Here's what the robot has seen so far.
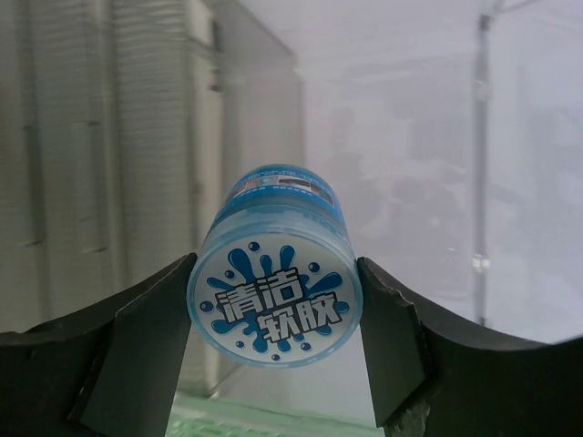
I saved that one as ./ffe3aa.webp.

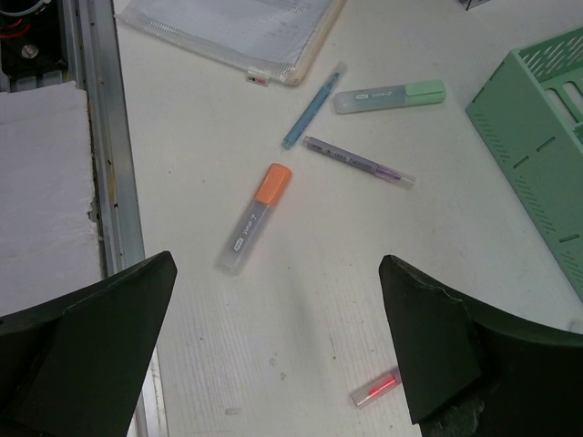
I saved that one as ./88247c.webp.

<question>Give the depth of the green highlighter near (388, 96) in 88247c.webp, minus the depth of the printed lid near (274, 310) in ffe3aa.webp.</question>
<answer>24.8 centimeters</answer>
